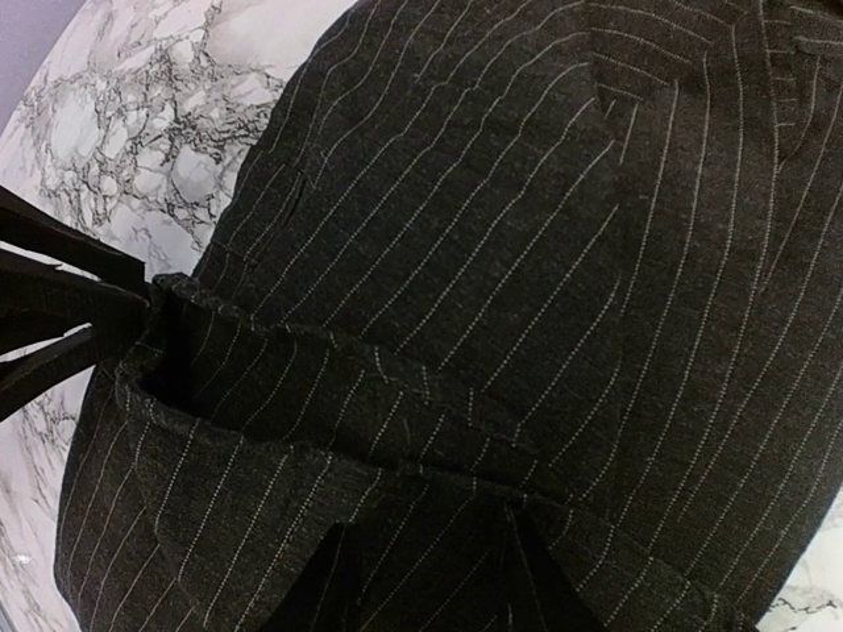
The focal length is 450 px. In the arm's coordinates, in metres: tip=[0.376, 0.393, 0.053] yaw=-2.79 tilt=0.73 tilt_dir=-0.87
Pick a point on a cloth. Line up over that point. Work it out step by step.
Cloth: pixel (514, 286)
Spot straight below the gripper: (420, 537)
Gap right in the image ≈ 0.023 m
Gap up in the image ≈ 0.058 m
Image right, in the arm's axes = (cos(yaw), sin(yaw)) = (cos(-2.79), sin(-2.79)) = (-0.939, -0.344)
Image up, in the arm's axes = (-sin(yaw), cos(yaw)) = (0.344, -0.939)
Move = gap right * image right + gap up * image up = 0.023 * (-0.939, -0.344) + 0.058 * (0.344, -0.939) = (-0.002, -0.062) m
New position = tip + move = (0.376, 0.393) + (-0.002, -0.062) = (0.374, 0.331) m
Distance to move = sqrt((-0.002)^2 + (-0.062)^2) = 0.062 m
Lined up to begin with (within 0.02 m)? 0.062 >= 0.02, so no
